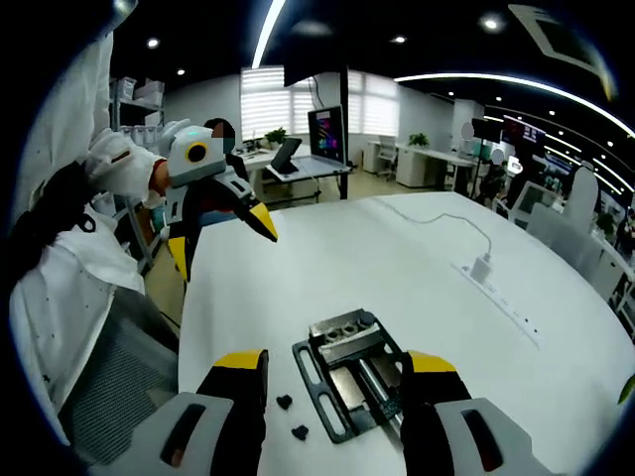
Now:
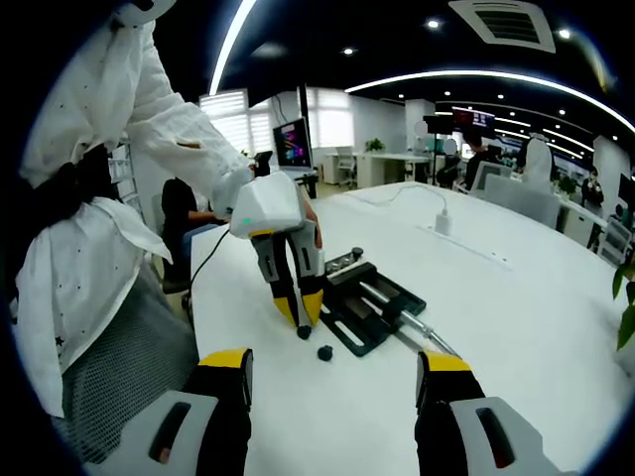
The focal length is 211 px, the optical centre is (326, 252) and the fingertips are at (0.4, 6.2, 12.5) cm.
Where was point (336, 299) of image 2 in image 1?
[327, 374]
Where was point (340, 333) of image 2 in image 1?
[322, 412]
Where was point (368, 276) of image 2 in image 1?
[372, 352]
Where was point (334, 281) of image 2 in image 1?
[328, 355]
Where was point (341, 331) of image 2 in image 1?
[324, 411]
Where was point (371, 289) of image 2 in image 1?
[370, 372]
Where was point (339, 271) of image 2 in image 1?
[336, 342]
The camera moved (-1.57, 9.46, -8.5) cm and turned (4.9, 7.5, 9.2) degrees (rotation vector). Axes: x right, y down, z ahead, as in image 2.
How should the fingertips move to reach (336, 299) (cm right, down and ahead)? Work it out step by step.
Match in image 1: (327, 374)
Lens distortion: too large to triangulate
Estimated depth: about 29.1 cm
Right of the camera: about 1.5 cm
Down from the camera: about 6.7 cm
Offset = (right, down, depth) - fingertips = (1.5, 6.7, 29.1) - (0.4, 6.2, 12.5) = (1.1, 0.5, 16.6) cm
Would the fingertips close on that exact spot? no
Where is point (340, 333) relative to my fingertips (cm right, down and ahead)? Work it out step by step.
Match in image 1: (322, 412)
Lens distortion: too large to triangulate
Estimated depth: about 25.7 cm
Right of the camera: about 1.9 cm
Down from the camera: about 10.5 cm
Offset = (right, down, depth) - fingertips = (1.9, 10.5, 25.7) - (0.4, 6.2, 12.5) = (1.5, 4.3, 13.2) cm
Would the fingertips close on that exact spot? no
